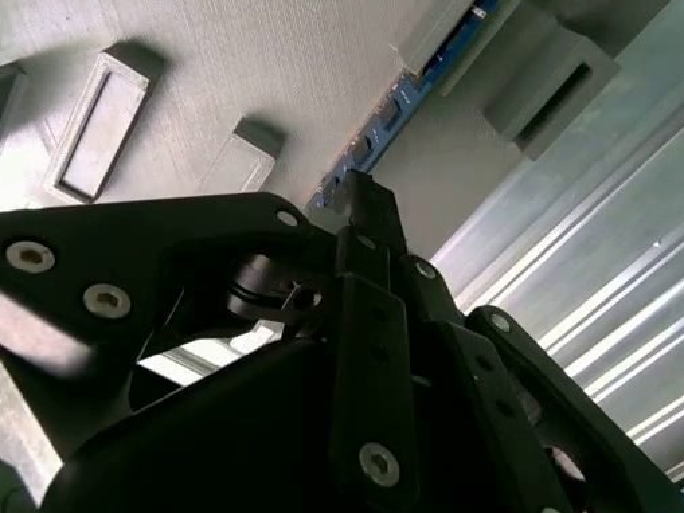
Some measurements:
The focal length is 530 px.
Give the true size of the grey moulded tray at [125, 75] along its longest axis.
0.060 meters.
